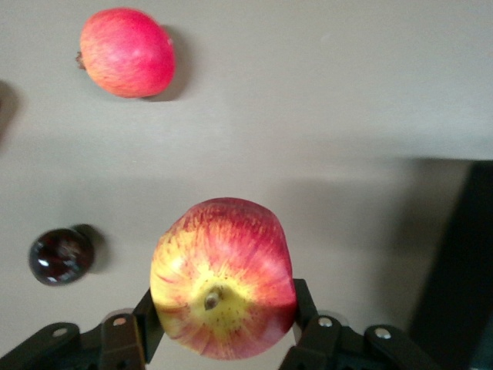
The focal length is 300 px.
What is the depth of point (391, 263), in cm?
31.4
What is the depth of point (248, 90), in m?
0.298
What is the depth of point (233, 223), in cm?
12.6
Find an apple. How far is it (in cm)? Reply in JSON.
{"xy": [223, 293], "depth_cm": 12.2}
